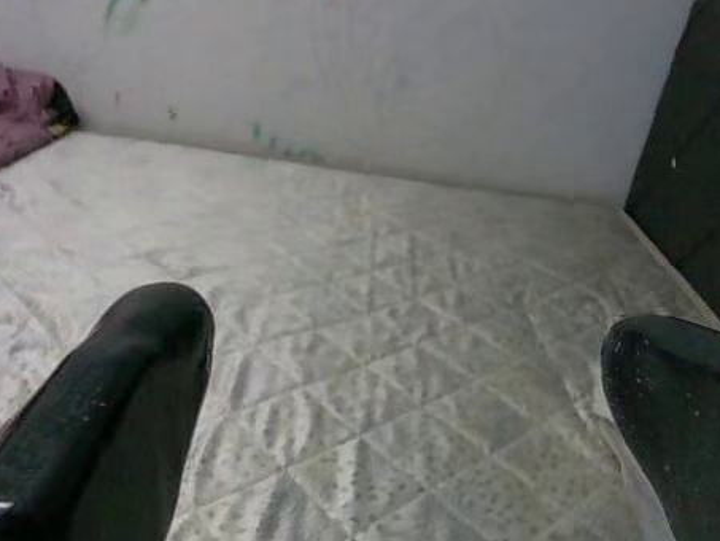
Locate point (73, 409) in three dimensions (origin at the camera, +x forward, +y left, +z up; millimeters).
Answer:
(68, 30, -15)

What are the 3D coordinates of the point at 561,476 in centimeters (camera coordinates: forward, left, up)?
(67.6, -21.5, -22.0)

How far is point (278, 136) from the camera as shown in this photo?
4.770 feet

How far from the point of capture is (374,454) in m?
0.667

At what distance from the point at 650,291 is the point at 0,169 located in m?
1.190

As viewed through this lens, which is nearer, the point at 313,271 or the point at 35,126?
the point at 313,271

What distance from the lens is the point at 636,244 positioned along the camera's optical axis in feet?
4.184

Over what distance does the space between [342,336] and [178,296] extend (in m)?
0.763

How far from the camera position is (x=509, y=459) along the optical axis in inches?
27.13

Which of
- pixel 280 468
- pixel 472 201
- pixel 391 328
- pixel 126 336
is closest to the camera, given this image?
pixel 126 336

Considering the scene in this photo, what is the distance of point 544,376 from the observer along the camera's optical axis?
0.837m

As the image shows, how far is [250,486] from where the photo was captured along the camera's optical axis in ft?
1.986

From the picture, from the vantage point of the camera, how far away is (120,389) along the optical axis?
0.072 m

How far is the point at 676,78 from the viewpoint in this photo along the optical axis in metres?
1.282

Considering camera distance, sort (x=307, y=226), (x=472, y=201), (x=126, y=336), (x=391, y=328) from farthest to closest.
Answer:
(x=472, y=201) > (x=307, y=226) > (x=391, y=328) > (x=126, y=336)

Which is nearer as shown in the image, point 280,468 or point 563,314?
point 280,468

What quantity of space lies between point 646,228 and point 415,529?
97.2 cm

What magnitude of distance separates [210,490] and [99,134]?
1.086m

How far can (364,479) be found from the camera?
0.633m

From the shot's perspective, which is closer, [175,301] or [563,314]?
[175,301]

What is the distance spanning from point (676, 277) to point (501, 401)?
1.881 ft

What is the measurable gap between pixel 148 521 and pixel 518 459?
2.186ft

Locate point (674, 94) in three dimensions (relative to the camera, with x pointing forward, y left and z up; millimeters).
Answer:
(1281, -628, 350)
